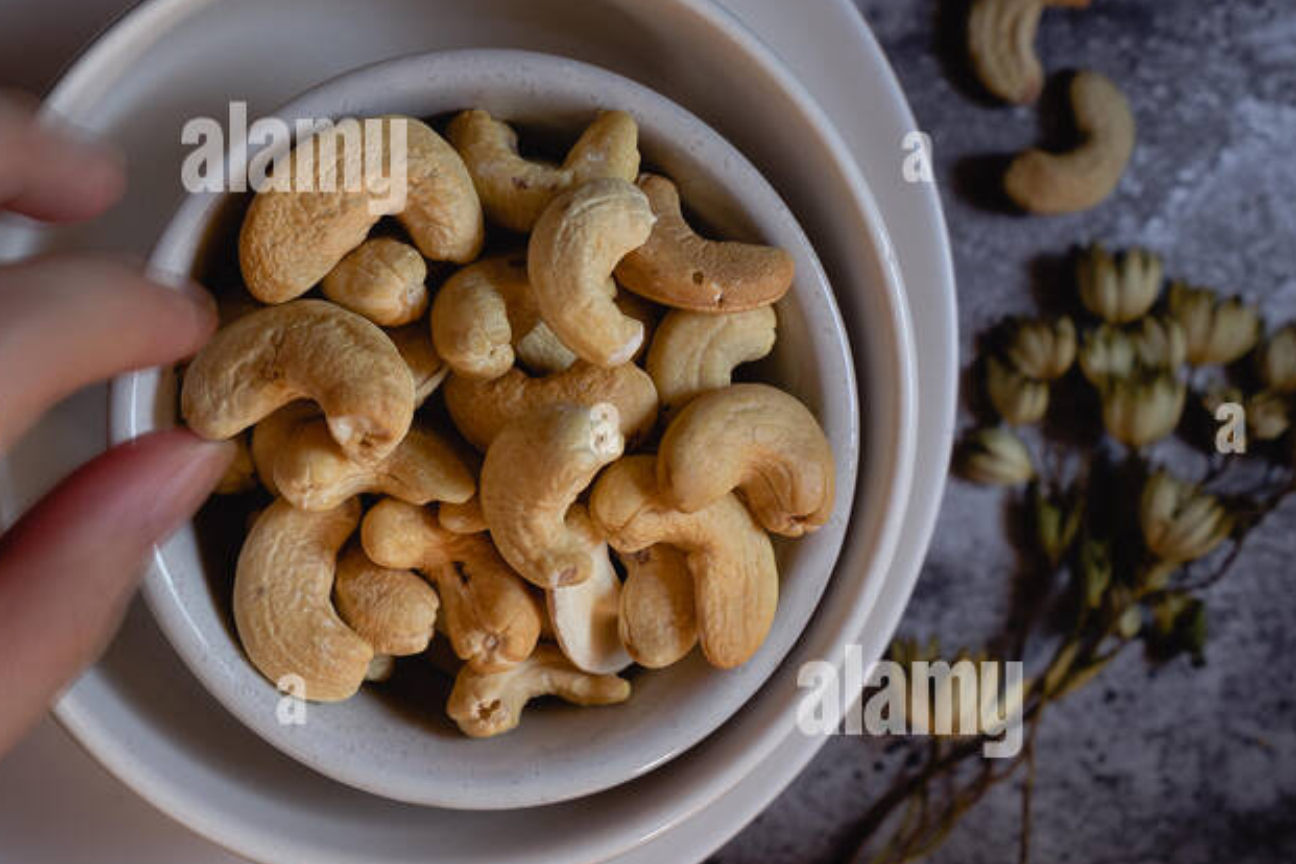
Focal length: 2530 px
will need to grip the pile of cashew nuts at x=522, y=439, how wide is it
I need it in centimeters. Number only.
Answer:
8.2
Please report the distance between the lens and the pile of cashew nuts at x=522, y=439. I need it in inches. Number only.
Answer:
12.7
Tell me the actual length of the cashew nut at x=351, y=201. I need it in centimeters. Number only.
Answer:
3.1
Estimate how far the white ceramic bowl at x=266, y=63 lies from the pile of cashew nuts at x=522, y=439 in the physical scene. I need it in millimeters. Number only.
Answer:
73
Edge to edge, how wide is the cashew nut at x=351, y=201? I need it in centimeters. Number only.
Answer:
1.5
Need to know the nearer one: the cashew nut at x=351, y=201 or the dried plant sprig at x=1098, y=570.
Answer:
cashew nut
